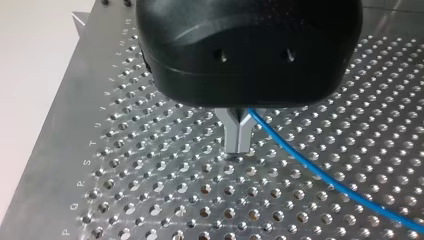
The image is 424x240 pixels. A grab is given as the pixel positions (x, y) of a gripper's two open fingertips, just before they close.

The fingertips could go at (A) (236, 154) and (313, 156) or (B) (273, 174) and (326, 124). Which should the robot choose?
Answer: A

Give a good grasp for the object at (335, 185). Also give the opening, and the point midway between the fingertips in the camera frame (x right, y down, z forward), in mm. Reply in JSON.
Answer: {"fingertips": [[258, 144], [345, 151]], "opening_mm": 68, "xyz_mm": [67, 15, 238]}

